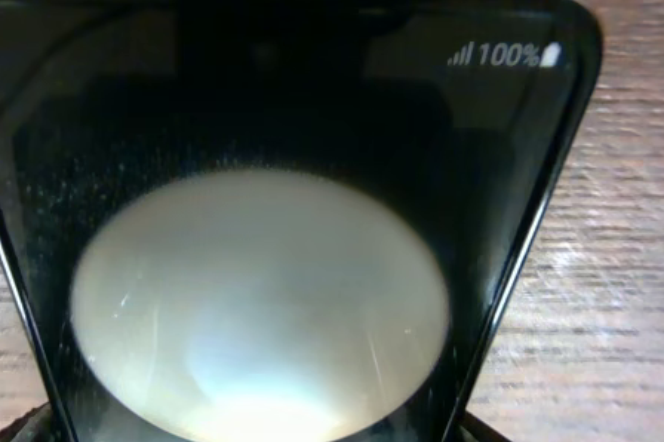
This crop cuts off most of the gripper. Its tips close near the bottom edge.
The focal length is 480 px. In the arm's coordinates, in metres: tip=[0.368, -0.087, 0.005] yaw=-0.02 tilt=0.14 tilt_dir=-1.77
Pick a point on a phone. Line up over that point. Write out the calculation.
Phone: at (126, 97)
Going straight down, the gripper lands at: (259, 432)
Error right in the image ≈ -0.015 m
Error up in the image ≈ 0.066 m
Image right, in the arm's axes = (cos(yaw), sin(yaw)) = (cos(-0.02), sin(-0.02)) = (1.000, -0.020)
Image up, in the arm's axes = (-sin(yaw), cos(yaw)) = (0.020, 1.000)
Move = error right × image right + error up × image up = -0.015 × (1.000, -0.020) + 0.066 × (0.020, 1.000) = (-0.014, 0.066) m
New position = tip + move = (0.368, -0.087) + (-0.014, 0.066) = (0.354, -0.021) m
Length of the move = √((-0.014)² + 0.066²) = 0.067 m
Lined up before moving (within 0.02 m)? 0.067 ≥ 0.02, so no
